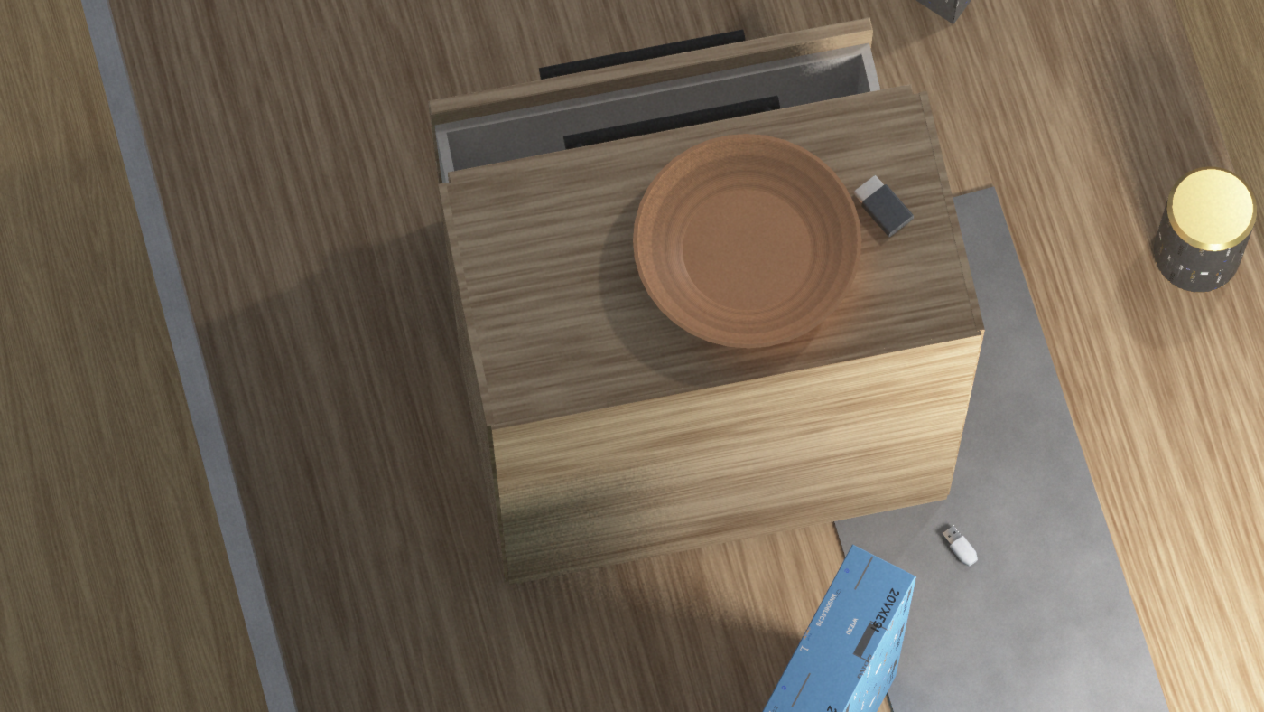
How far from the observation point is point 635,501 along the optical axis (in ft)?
11.31

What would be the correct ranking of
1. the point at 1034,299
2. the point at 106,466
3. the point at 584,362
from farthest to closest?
1. the point at 106,466
2. the point at 1034,299
3. the point at 584,362

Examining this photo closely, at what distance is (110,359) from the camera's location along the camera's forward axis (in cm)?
442.2

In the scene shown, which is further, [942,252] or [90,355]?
[90,355]

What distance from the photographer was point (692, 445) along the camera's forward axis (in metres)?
3.34

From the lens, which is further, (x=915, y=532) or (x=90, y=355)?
(x=90, y=355)

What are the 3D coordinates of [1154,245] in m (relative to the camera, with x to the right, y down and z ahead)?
(0.441, -0.093, 3.684)

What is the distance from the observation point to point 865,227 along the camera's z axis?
3.25m

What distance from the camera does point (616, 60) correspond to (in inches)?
138.53

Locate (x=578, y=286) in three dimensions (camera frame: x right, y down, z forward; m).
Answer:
(-0.040, -0.051, 3.241)

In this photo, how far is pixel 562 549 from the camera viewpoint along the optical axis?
3.53 m

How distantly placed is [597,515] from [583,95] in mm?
334

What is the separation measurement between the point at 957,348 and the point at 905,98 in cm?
19.7

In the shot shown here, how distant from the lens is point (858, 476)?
3.50 meters

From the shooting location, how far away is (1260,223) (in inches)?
175.72

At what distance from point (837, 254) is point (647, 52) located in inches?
14.24

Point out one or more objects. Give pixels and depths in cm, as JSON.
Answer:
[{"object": "plate", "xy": [747, 240], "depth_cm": 324.8}, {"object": "plug", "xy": [960, 546], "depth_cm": 359.4}]

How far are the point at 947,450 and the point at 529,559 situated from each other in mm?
351
